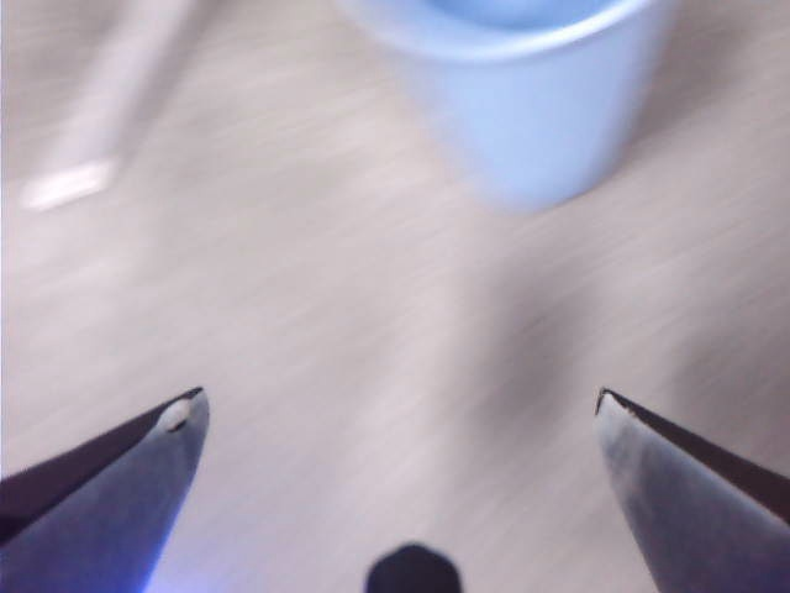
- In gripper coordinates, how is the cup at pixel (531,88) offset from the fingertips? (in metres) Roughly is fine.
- The gripper should go 0.04 m to the right, 0.07 m up and 0.05 m forward.
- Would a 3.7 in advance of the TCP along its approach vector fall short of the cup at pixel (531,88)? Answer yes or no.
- no
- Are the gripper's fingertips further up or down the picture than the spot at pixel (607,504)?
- In the picture, the gripper's fingertips appear further up.
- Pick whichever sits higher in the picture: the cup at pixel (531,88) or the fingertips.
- In the picture, the cup at pixel (531,88) appears higher than the fingertips.
